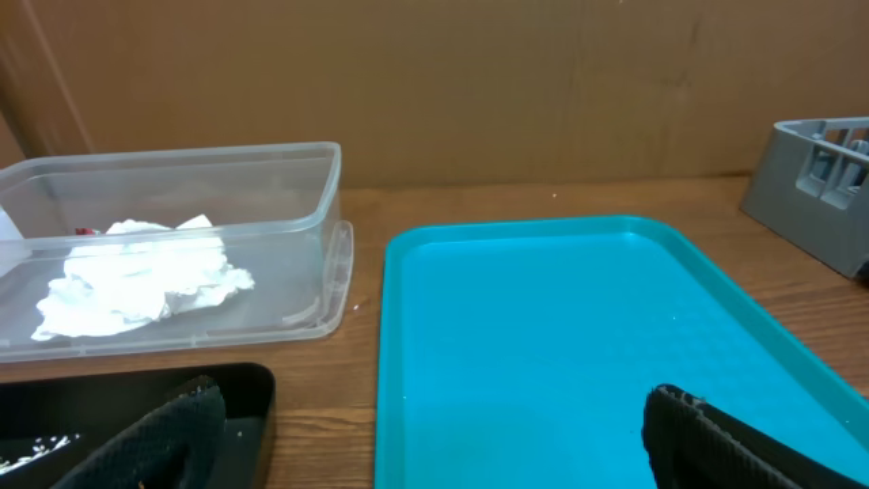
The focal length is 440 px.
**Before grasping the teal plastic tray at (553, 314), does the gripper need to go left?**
no

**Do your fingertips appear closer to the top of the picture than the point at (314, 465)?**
yes

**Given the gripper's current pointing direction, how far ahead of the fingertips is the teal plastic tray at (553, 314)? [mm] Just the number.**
236

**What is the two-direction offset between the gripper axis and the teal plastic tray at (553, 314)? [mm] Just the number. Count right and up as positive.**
98, -142

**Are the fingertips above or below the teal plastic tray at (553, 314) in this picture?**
below

